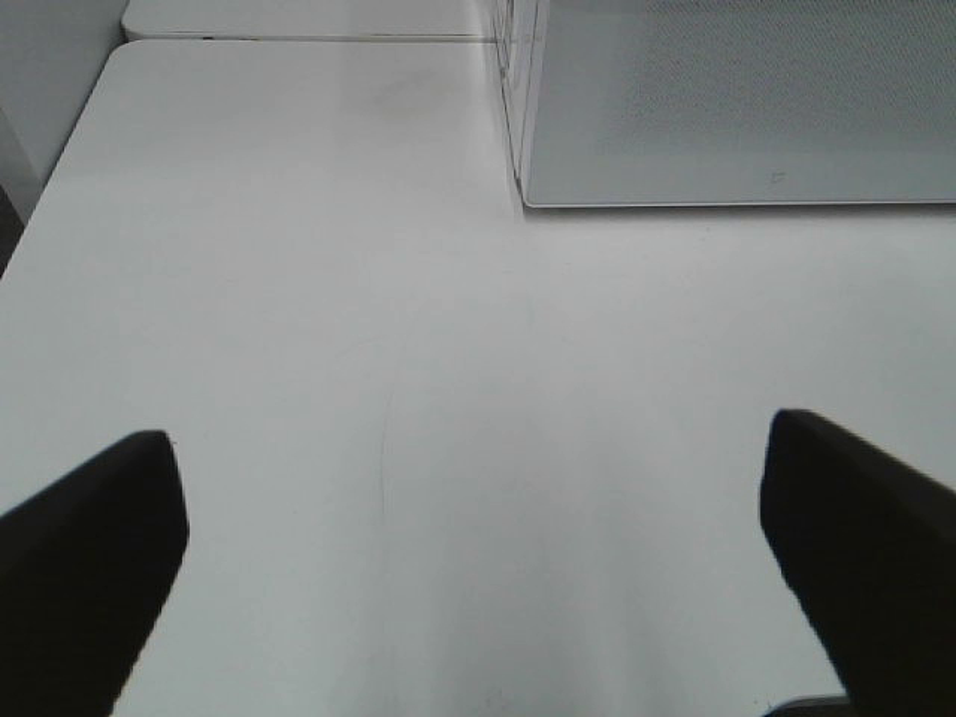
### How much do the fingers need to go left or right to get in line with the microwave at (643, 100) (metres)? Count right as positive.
0.114

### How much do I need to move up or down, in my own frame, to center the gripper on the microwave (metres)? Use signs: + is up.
0.039

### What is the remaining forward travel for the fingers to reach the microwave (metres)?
0.396

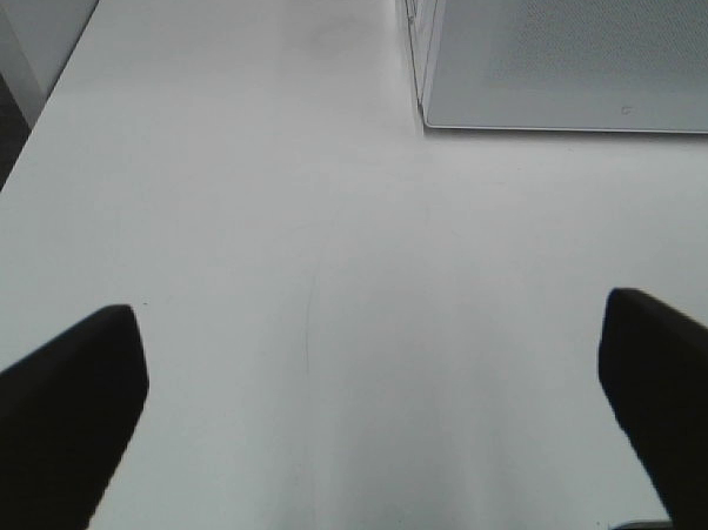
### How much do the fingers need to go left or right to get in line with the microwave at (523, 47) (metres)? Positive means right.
0.123

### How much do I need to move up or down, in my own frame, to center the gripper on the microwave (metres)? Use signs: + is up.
0.038

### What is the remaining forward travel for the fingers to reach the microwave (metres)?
0.375

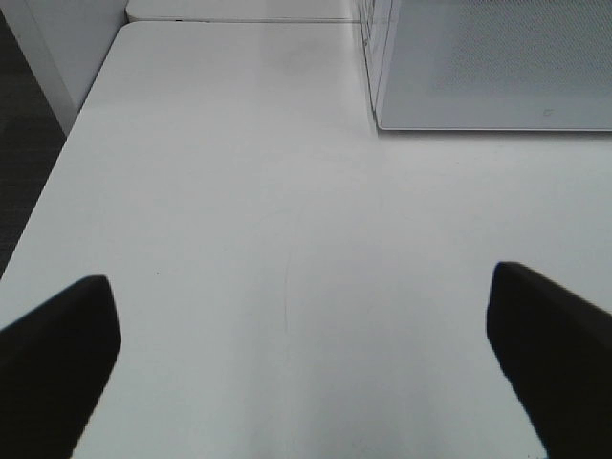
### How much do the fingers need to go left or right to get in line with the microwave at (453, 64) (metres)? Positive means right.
0.154

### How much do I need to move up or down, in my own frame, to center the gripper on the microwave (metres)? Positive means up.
0.039

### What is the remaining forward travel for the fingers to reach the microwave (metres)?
0.388

